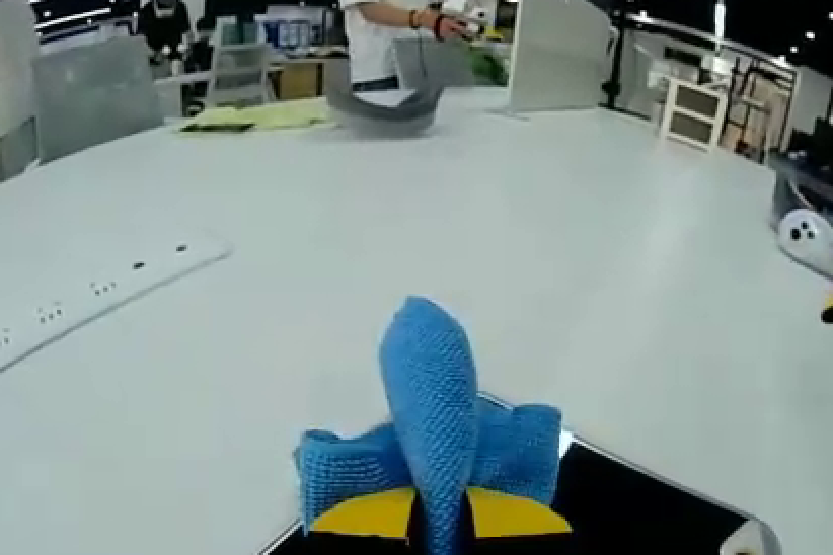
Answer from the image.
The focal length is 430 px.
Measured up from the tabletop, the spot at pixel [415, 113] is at 1.4 inches.
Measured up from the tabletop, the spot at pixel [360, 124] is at 0.8 inches.
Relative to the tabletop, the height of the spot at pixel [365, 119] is 1.1 inches.
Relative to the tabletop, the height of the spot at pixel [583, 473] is 0.0 inches.
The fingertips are 0.8 inches off the tabletop.
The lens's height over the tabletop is 5.2 inches.
